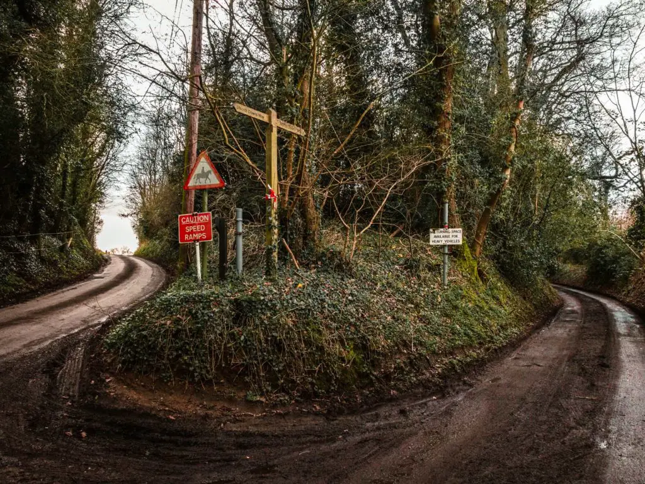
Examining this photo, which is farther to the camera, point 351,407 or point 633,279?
point 633,279

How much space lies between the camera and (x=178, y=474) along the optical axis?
3.21 metres

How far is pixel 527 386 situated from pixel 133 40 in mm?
7534

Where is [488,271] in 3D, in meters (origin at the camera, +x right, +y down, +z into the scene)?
(5.18, 0.91, 11.59)

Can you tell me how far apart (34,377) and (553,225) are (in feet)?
53.0

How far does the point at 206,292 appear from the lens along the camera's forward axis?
5242 mm

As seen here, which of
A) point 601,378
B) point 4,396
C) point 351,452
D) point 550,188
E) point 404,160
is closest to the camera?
point 351,452

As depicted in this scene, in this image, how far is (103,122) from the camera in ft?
43.0

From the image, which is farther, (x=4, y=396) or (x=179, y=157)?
(x=179, y=157)

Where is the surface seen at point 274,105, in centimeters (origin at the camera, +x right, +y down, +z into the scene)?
(-102, -293, 797)

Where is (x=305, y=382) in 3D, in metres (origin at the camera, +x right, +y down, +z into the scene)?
(-0.23, 1.84, 4.84)

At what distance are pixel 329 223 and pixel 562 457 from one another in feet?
24.3

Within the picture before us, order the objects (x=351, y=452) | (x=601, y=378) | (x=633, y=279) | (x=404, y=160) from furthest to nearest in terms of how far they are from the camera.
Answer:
(x=633, y=279) > (x=404, y=160) > (x=601, y=378) > (x=351, y=452)

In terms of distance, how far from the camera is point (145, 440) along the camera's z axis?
147 inches

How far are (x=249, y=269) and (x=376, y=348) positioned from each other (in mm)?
2981

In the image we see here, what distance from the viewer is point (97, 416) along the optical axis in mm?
4121

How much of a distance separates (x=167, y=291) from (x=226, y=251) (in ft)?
4.19

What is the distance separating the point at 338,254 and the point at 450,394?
11.1ft

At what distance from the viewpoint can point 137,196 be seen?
3000cm

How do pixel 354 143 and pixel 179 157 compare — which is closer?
pixel 354 143

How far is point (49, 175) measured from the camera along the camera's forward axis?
13062 mm

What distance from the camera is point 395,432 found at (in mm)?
4109

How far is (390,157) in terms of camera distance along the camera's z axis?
1049 cm
